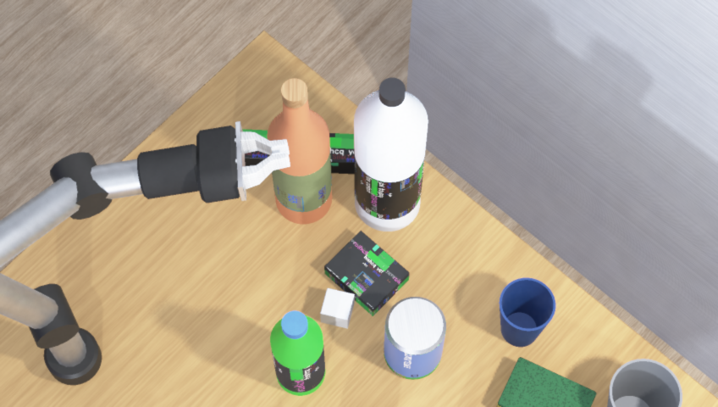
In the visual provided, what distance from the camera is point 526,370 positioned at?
5.746 feet

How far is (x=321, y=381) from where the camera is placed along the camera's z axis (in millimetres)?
1772

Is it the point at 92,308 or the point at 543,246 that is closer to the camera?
the point at 92,308

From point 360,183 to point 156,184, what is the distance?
0.31m

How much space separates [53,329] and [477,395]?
1.755ft

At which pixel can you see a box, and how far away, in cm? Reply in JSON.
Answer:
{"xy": [367, 273], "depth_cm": 181.2}

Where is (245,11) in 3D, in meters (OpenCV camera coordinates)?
(-0.240, -0.405, 2.974)

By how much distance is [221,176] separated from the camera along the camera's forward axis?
153.9cm

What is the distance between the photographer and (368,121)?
64.71 inches

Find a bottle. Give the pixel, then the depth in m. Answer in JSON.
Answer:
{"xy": [389, 156], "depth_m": 1.661}

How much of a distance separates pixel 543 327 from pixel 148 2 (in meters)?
1.54

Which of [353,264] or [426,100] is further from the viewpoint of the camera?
[426,100]

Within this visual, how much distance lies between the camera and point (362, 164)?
1.72 meters

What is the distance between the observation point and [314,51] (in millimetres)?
2935

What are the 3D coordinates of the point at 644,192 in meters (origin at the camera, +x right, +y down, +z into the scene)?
(0.467, -0.017, 2.303)

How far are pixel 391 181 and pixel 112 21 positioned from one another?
1405 millimetres

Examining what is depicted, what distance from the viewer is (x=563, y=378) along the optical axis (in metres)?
1.75

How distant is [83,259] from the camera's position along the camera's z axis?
185.1cm

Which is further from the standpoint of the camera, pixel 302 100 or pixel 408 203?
pixel 408 203
